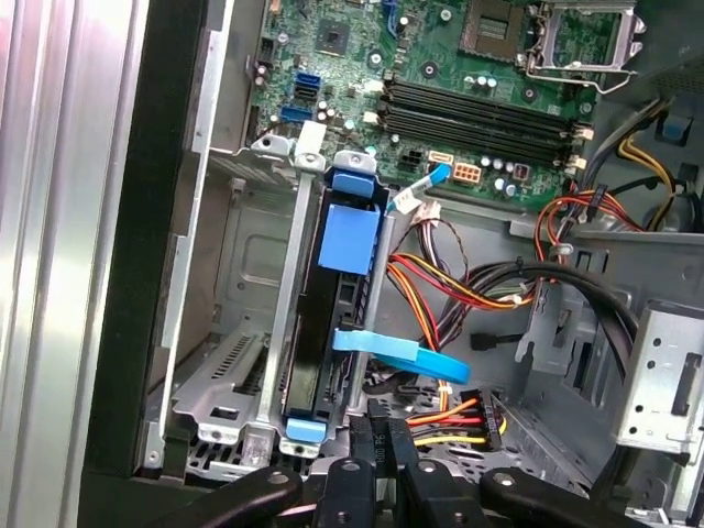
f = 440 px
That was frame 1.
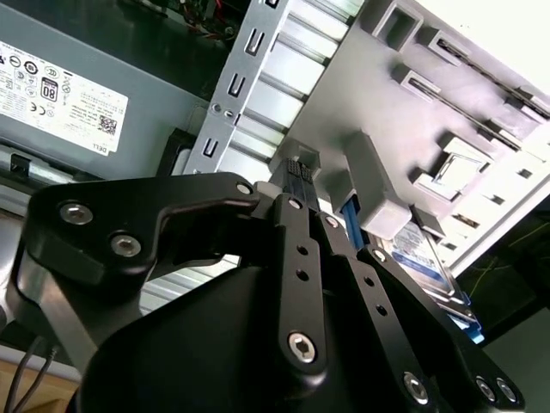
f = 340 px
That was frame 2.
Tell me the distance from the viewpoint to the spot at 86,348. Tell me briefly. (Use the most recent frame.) Roughly 6.2 cm.
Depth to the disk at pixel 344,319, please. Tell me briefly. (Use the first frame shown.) Maybe 18.4 cm.
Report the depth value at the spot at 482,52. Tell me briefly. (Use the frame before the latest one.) About 30.7 cm.
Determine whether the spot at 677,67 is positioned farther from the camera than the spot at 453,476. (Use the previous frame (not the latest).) yes
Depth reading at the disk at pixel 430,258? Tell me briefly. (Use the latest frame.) It's about 32.5 cm away.
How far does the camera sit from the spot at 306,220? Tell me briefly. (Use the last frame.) The spot at 306,220 sits about 11.9 cm away.
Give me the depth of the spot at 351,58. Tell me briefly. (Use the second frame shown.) 31.6 cm, roughly.
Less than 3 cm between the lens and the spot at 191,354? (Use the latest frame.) no
